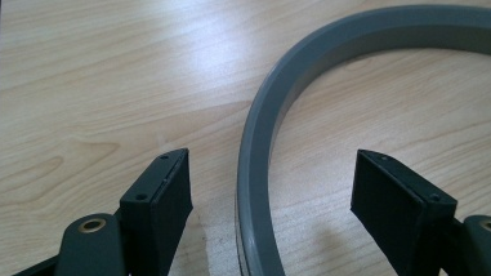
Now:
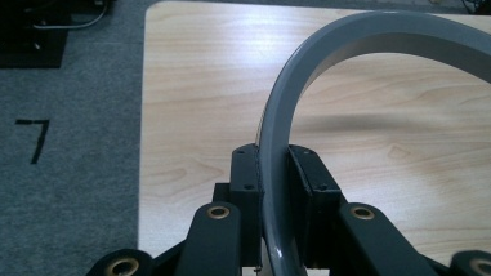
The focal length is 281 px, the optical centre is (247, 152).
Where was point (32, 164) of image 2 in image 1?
out of view
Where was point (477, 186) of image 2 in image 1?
[469, 74]
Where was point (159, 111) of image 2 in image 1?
[20, 95]
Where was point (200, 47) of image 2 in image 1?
[78, 13]
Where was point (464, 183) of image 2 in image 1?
[452, 75]
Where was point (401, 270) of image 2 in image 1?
on the gripper
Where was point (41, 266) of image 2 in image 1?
out of view
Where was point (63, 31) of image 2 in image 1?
hidden
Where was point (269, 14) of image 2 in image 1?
out of view
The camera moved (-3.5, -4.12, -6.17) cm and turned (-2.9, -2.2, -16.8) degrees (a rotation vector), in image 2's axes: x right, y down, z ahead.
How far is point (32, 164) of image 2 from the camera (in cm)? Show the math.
Match in image 1: out of view, so can't triangulate
Depth by eye ~ 85.1 cm
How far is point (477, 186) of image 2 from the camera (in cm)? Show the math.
Match in image 1: (469, 74)
Lens distortion: small
Without the rotation = (469, 74) rotated by (2.9, 2.2, 16.8) degrees = (505, 128)
Parallax in y = 128 - 186 = -58 px
Pixels from centre = 128 - 152 = -24 px
Depth = (focal length * move down - pixels from centre * move ahead) / parallax = (281 * (-4.12) - (-24) * (-6.17)) / (-58) = (-1157.72 - 148.08) / (-58) = -1305.8 / (-58) = 22.5 cm
